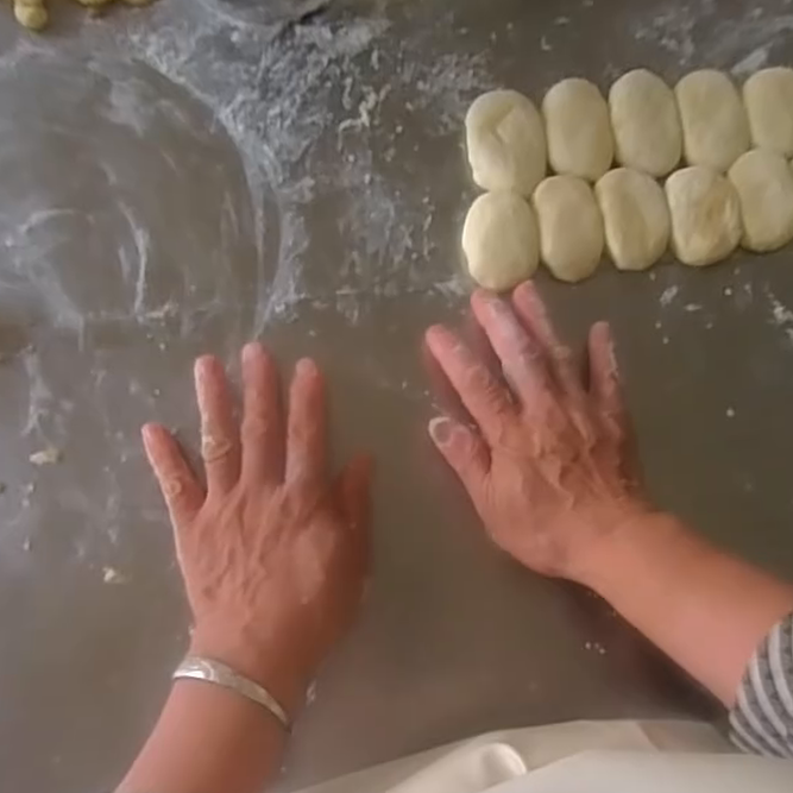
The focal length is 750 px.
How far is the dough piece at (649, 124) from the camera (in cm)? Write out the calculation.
Opposite edges: (639, 69), (655, 178)
Actual span ≈ 7.2 cm
Apparent span = √((655 − 639)² + (178 − 69)²) = 110 px
Distance = focal length × actual span / apparent span = 750 × 7.2 / 110 = 49.1 cm
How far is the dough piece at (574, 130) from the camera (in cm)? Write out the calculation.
Opposite edges: (574, 78), (587, 182)
Actual span ≈ 6.7 cm
Apparent span = √((587 − 574)² + (182 − 78)²) = 105 px
Distance = focal length × actual span / apparent span = 750 × 6.7 / 105 = 47.9 cm
